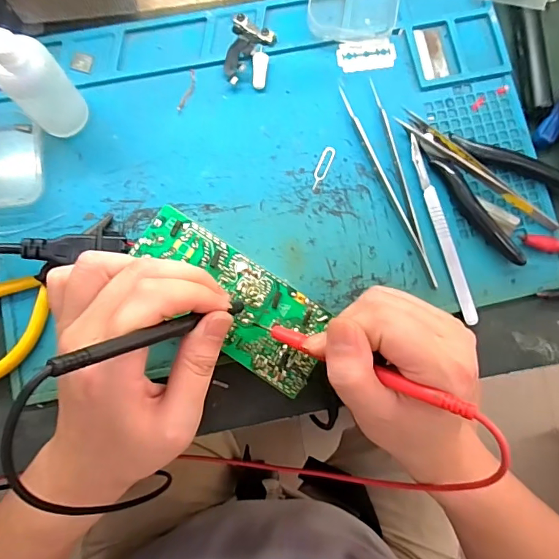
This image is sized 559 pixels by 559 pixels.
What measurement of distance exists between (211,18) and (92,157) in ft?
0.43

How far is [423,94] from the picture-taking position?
1.050 feet

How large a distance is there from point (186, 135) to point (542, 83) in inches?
9.98

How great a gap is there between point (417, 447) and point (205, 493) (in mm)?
357

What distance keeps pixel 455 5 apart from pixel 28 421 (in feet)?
1.37

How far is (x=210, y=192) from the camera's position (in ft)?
1.00

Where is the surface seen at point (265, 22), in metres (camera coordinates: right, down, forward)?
(-0.010, -0.184, 0.319)

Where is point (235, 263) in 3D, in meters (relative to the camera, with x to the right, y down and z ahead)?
(-0.027, -0.010, 0.276)

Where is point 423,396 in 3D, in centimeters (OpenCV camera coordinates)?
(6.9, 5.5, 21.1)

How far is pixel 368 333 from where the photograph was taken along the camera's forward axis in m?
0.21

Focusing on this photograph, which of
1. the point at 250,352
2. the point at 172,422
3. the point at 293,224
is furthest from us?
the point at 293,224

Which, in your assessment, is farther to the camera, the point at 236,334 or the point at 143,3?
the point at 143,3

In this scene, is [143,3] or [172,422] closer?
[172,422]

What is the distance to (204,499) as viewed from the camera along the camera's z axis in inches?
20.15

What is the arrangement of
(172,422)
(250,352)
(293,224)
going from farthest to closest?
(293,224), (250,352), (172,422)

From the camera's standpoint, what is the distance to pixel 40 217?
11.68 inches

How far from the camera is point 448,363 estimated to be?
211 mm

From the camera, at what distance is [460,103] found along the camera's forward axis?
1.052 feet

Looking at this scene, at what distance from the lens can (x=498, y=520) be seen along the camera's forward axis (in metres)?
0.27

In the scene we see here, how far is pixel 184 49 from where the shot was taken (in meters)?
0.32

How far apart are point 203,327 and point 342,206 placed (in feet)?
0.46

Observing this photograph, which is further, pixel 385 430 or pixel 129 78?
pixel 129 78

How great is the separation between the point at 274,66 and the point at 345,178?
95mm
